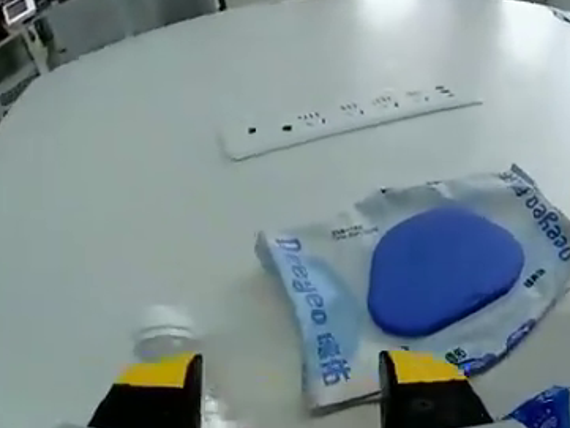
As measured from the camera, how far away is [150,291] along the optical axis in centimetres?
20.6

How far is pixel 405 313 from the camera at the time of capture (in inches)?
6.57

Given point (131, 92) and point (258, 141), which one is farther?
point (131, 92)

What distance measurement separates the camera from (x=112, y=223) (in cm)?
25.1

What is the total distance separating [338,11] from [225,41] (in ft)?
0.841

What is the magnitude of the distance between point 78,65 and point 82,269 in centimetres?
62.5

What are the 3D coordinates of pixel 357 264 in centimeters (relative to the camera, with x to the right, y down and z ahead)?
(4.3, 3.0, 19.2)

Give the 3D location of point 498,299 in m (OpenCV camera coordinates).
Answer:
(0.127, 0.052, 0.166)

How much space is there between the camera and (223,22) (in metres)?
0.607

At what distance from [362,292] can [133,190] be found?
0.694 feet

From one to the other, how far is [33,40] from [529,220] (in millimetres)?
2638

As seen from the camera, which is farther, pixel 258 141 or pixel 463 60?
pixel 463 60

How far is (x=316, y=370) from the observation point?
0.148 metres

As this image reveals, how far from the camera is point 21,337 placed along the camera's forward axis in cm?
18.2

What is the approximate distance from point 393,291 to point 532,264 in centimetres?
10.1

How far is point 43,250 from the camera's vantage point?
0.782 feet

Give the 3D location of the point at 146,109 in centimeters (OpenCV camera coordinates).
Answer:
(-17.3, -12.9, 37.5)

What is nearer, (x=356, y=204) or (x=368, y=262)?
(x=368, y=262)

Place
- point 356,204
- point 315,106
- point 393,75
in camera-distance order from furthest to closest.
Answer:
point 393,75, point 315,106, point 356,204

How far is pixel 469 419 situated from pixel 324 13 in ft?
2.291

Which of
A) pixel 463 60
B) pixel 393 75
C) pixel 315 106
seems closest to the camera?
pixel 315 106

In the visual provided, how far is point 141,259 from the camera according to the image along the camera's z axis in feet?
0.733

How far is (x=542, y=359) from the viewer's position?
0.464ft
